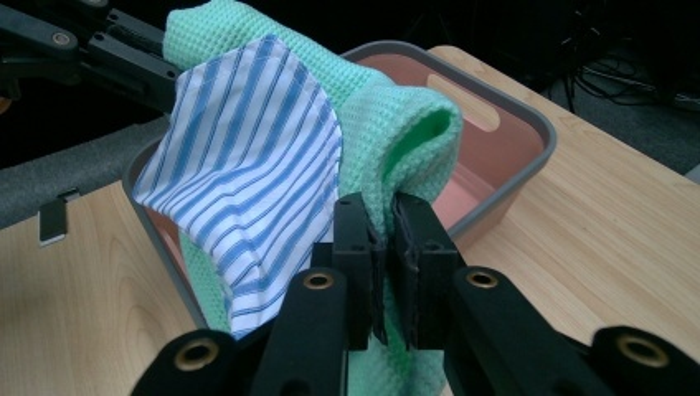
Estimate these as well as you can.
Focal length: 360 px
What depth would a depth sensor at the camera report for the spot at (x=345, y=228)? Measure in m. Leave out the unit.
0.085

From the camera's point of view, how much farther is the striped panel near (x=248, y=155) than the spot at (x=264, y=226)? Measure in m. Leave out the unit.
0.025

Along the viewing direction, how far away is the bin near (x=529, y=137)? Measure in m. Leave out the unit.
0.278

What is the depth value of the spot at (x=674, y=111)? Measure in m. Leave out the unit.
1.399

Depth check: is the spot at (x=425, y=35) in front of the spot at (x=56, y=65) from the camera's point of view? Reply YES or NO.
NO

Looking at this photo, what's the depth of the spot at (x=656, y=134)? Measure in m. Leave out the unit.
1.322

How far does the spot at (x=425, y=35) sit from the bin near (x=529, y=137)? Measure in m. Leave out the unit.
1.281

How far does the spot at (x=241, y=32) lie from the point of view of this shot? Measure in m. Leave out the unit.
0.132

